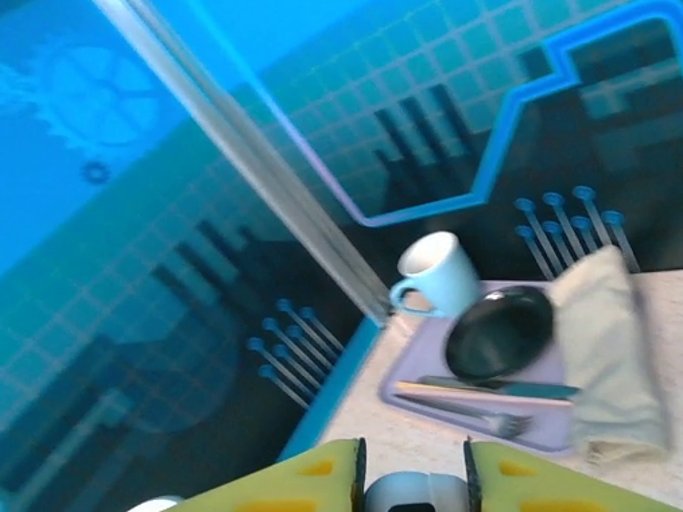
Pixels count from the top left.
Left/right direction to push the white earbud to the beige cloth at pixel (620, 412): right.
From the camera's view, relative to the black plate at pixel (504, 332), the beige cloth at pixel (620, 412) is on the right.
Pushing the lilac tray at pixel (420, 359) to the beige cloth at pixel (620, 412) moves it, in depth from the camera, closer
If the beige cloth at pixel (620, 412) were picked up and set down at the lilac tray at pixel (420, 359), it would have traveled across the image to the left.
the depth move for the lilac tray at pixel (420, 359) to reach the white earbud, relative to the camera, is closer
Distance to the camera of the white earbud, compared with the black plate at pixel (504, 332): closer.
